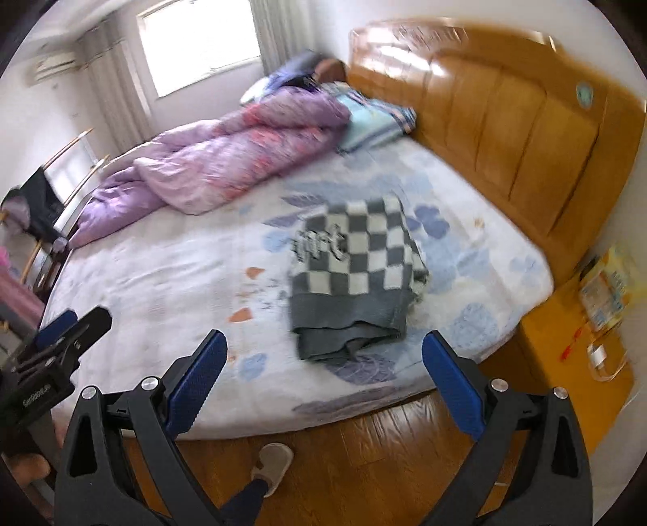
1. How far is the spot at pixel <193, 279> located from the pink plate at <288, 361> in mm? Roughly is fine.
Not in the image.
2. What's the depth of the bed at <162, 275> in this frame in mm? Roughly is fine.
563
